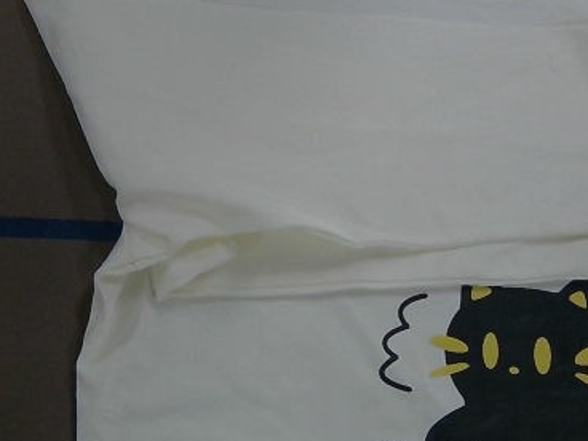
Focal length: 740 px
- What distance separates the spot at (x=585, y=285) from the camera?
- Around 0.412 m.
- What distance separates the spot at (x=518, y=75) from the camera?
- Around 0.440 m.
- What distance separates the spot at (x=496, y=206) from the camera?
- Around 0.411 m.
- What distance separates the spot at (x=15, y=7) from the camera?
- Around 0.395 m.
- What distance separates the spot at (x=75, y=256) from the camera?
- Around 0.370 m.
- What distance separates the spot at (x=350, y=355) from the camera?
- Around 0.382 m.
- What distance is the spot at (x=11, y=349) from the camera at?
- Around 0.354 m.
